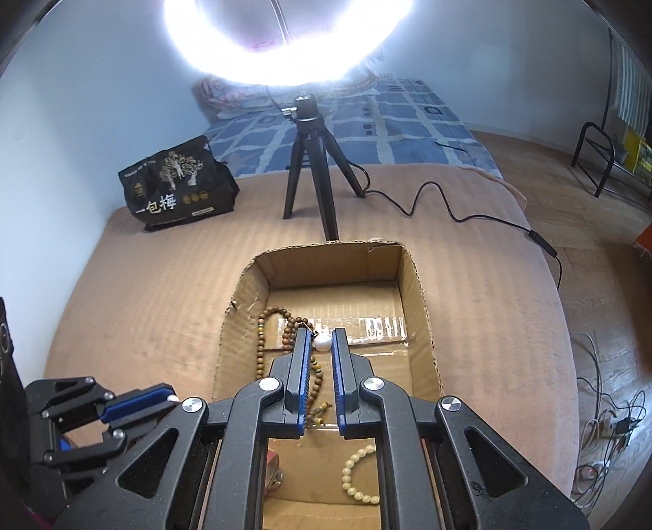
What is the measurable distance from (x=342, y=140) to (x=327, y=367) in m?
0.54

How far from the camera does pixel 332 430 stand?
0.650 feet

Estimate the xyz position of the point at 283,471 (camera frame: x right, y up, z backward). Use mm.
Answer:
(-34, -187, -177)

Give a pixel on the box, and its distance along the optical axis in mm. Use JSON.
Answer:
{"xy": [424, 310], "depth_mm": 195}

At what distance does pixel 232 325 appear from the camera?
0.23m

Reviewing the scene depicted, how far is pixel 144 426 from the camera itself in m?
0.10

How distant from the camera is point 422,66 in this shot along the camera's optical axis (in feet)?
3.17

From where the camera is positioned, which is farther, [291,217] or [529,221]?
[529,221]

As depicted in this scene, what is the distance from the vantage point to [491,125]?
3.693ft

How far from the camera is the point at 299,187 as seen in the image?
0.44 metres

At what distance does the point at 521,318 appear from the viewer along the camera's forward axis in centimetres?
22.8

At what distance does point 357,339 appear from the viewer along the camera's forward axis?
0.25 metres

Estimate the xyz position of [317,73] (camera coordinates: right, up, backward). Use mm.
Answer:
(-3, 191, -188)

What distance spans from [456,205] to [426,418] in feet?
1.21

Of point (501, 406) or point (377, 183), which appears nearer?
point (501, 406)

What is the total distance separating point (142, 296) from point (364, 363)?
16.20 inches

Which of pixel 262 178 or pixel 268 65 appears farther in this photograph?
pixel 262 178

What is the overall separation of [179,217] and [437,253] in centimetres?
45.4
